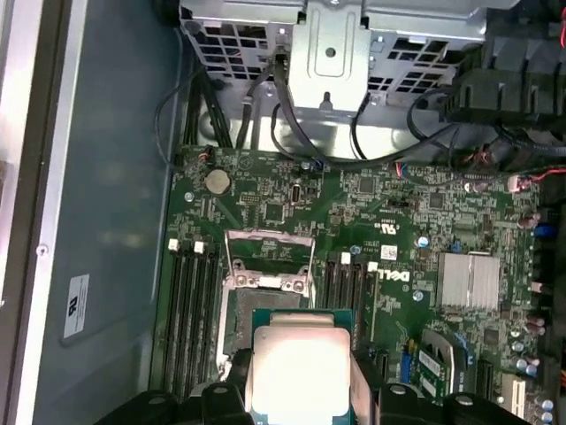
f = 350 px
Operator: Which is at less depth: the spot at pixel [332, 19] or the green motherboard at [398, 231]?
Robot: spot at pixel [332, 19]
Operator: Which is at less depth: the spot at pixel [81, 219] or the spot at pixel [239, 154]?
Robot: spot at pixel [81, 219]
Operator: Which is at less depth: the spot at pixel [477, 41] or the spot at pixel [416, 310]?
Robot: spot at pixel [477, 41]
